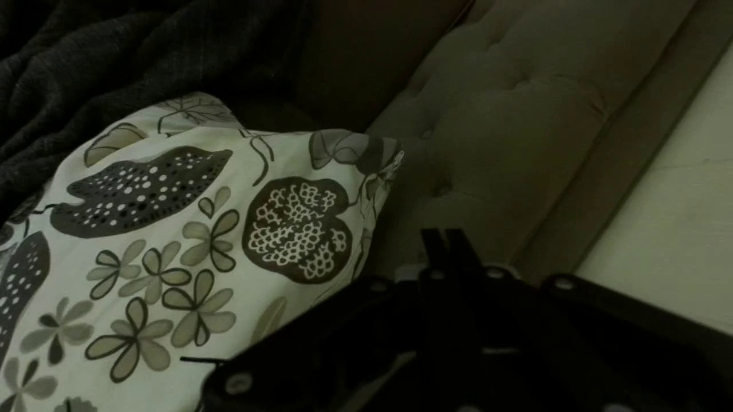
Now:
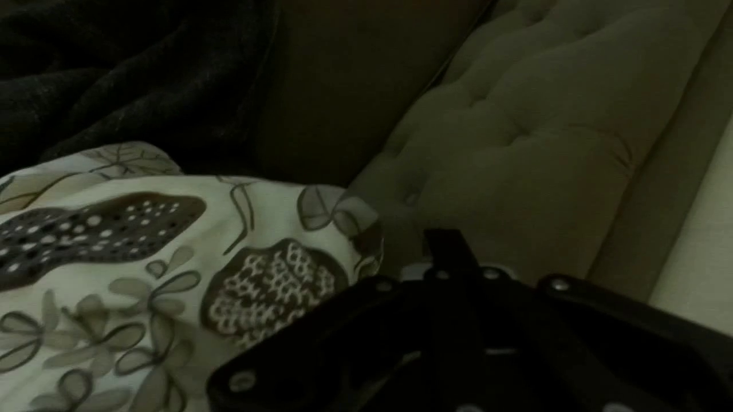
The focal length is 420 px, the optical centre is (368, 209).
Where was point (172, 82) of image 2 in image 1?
[226, 29]
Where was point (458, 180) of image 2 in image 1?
[464, 120]
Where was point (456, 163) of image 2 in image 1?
[465, 105]
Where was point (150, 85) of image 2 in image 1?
[209, 32]
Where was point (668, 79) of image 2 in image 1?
[651, 35]
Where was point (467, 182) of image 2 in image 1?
[470, 122]
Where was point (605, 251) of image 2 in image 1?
[573, 181]
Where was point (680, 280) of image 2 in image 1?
[636, 206]
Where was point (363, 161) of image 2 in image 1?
[389, 97]
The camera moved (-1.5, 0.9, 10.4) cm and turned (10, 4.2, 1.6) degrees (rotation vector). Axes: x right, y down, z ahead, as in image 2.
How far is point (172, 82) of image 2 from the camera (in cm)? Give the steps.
In image 1: (226, 29)
Lens distortion: small
With the camera's turn undone = (226, 29) rotated by (-10, -4.2, -1.6) degrees = (196, 111)
Shift in y = 111 - 82 = 29 px
Pixels from centre = 111 - 209 = -98 px
Depth = (focal length * move down - pixels from centre * move ahead) / shift = (420 * 0.9 - (-98) * 10.4) / 29 = (378 - (-1019.2)) / 29 = 1397.2 / 29 = 48.2 cm
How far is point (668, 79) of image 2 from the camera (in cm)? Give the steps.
In image 1: (651, 35)
Lens distortion: small
With the camera's turn undone = (651, 35) rotated by (-10, -4.2, -1.6) degrees = (591, 115)
Shift in x = 591 - 668 = -77 px
Pixels from centre = 591 - 368 = 223 px
Depth = (focal length * move right - pixels from centre * move ahead) / shift = (420 * (-1.5) - 223 * 10.4) / (-77) = (-630 - 2319.2) / (-77) = -2949.2 / (-77) = 38.3 cm
